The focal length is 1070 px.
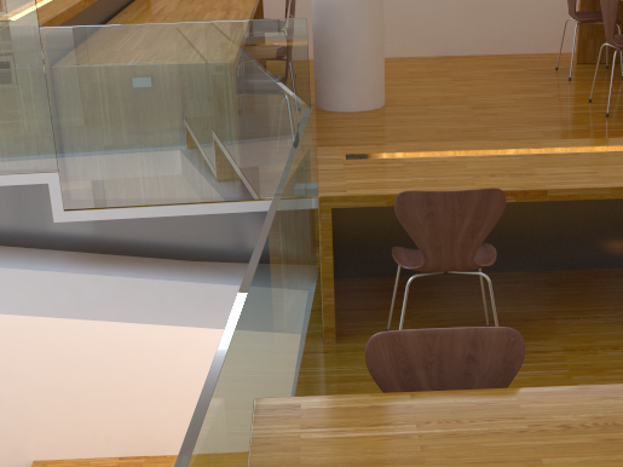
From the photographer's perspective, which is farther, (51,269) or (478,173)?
(51,269)

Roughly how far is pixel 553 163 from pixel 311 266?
109 cm

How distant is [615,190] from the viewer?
13.2 feet

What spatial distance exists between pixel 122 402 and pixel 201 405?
734 centimetres

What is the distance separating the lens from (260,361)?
287 centimetres

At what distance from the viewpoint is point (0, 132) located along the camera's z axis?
462 centimetres

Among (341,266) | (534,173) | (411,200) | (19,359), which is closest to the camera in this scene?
(411,200)

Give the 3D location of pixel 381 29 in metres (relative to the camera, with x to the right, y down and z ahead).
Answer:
(0.42, -1.20, 6.46)

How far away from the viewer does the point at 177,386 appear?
9.16 m

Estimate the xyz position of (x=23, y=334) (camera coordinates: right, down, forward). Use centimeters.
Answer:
(-238, 84, 900)

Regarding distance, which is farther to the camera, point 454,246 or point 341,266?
point 341,266

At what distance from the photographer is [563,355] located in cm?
402

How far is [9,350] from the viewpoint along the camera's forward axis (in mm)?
9043

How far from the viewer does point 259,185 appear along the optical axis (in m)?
4.78

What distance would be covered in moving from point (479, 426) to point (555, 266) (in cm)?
271

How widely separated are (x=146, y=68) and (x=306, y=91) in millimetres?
672

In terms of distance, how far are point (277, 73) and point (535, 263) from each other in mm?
1439

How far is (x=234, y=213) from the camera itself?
506 centimetres

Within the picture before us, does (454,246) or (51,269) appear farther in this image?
(51,269)

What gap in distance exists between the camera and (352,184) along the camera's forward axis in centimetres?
414

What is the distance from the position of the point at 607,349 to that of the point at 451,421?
193 cm

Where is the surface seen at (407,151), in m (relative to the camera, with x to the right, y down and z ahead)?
(0.41, -0.35, 4.60)

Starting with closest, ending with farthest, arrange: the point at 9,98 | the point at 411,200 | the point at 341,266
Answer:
the point at 411,200
the point at 9,98
the point at 341,266
